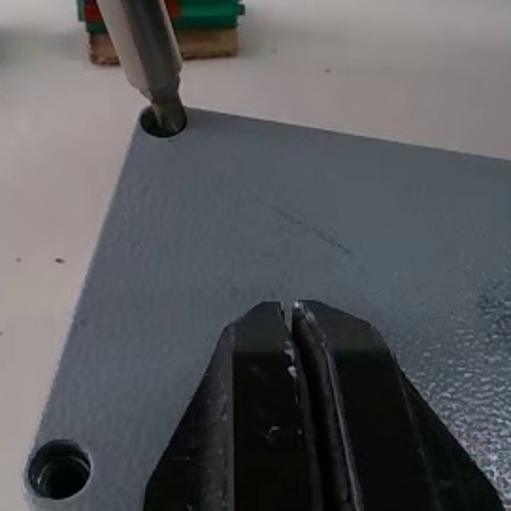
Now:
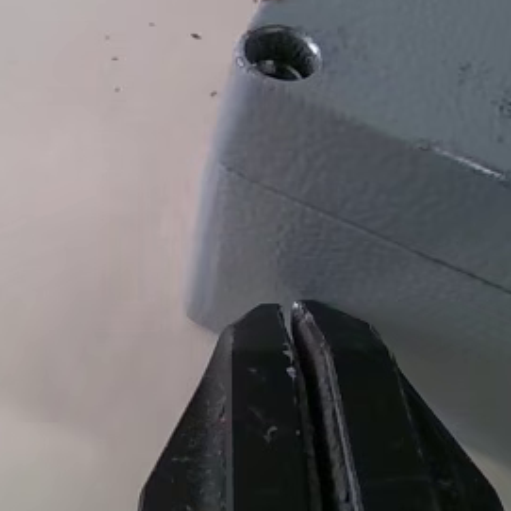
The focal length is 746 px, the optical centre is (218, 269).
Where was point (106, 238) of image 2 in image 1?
[10, 473]
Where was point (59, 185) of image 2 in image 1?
out of view
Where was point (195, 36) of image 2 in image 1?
[54, 258]
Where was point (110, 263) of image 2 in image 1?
[17, 495]
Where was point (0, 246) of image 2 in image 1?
out of view
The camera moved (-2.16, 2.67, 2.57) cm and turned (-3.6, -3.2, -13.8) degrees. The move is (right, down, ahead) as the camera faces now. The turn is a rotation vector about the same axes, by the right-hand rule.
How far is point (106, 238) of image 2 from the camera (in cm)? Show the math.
Match in image 1: (10, 473)
Lens distortion: small
Corrected for the turn = (10, 473) rotated by (3.6, 3.2, 13.8) degrees = (21, 372)
Parallax in y = 372 - 238 = 134 px
Pixels from centre = 372 - 269 = 103 px
Depth = (focal length * move down - pixels from centre * move ahead) / parallax = (746 * 2.67 - 103 * 2.57) / 134 = (1991.82 - 264.71) / 134 = 1727.11 / 134 = 12.9 cm
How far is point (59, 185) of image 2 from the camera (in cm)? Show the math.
Match in image 1: out of view, so can't triangulate
Estimated depth ≈ 13.1 cm
